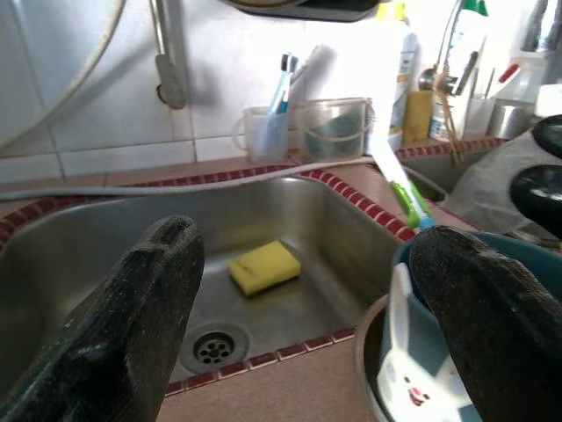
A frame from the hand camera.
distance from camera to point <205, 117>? 0.542 m
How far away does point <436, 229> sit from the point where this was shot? 0.095 m
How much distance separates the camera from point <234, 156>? 0.579 m
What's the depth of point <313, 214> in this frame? 0.529 m
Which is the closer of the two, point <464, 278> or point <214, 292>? Point <464, 278>
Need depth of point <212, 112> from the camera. 0.544 m
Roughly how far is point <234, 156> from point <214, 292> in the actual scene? 0.217 m
